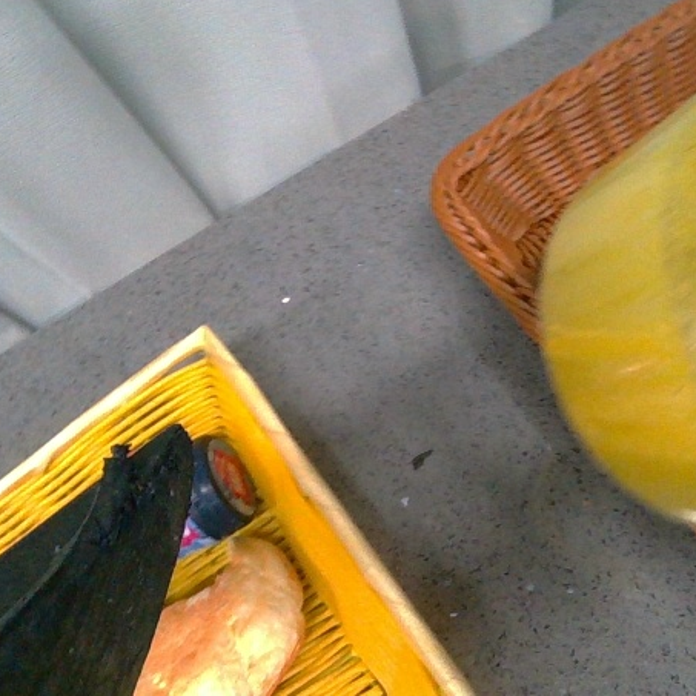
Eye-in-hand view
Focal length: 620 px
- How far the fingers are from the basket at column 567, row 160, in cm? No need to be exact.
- ~27 cm
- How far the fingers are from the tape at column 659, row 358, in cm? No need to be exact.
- ~8 cm
